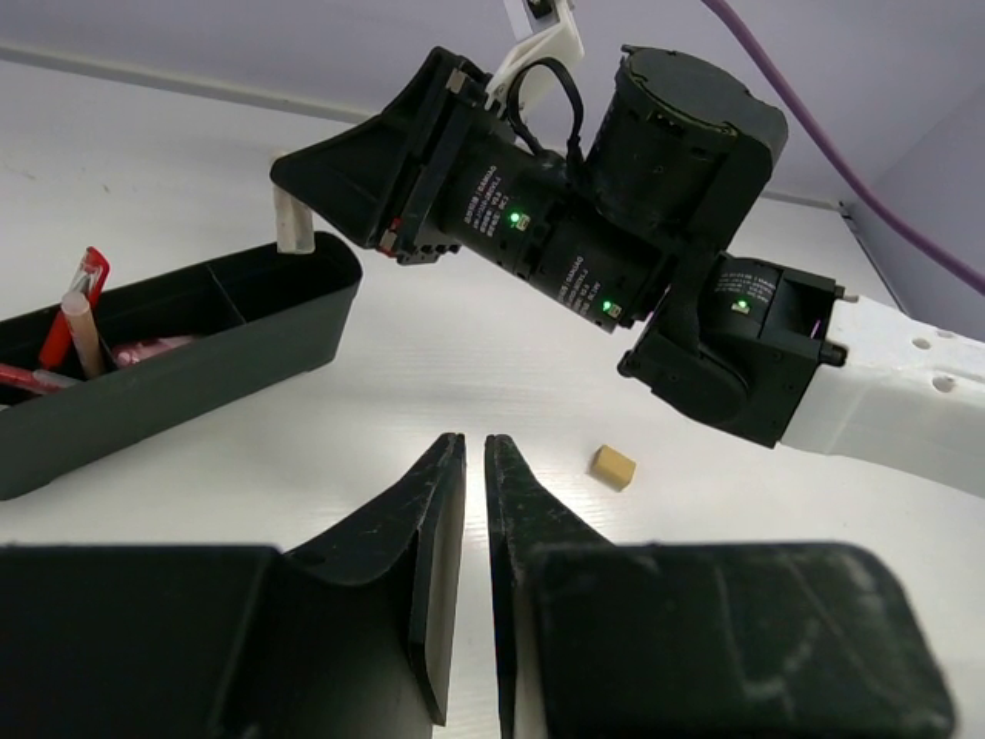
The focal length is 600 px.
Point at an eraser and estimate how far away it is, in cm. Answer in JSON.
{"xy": [613, 468], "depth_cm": 48.5}
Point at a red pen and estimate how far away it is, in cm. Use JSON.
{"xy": [94, 268], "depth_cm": 30.4}
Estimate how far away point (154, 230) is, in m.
0.468
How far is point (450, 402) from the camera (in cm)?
47.9
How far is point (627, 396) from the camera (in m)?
0.545
